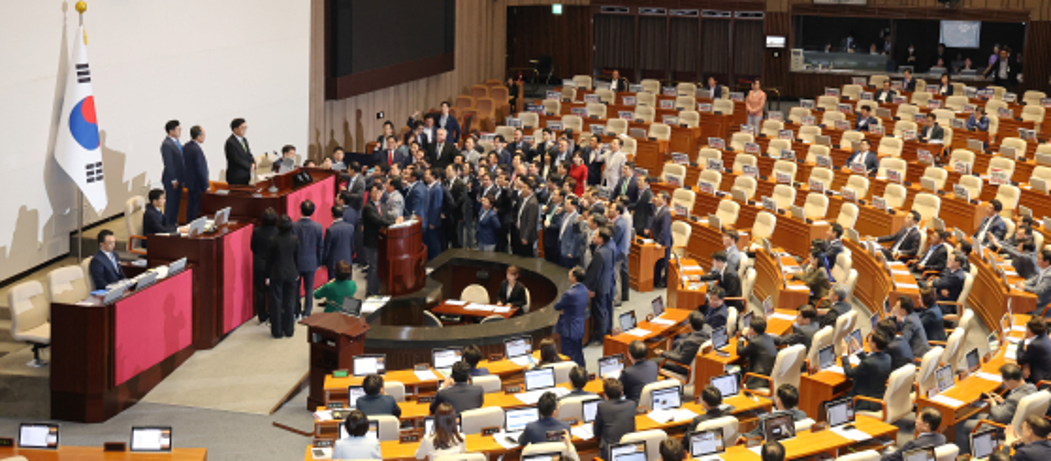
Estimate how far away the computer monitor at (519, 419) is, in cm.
801.6
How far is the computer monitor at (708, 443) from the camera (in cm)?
764.5
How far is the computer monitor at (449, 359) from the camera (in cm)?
983.2
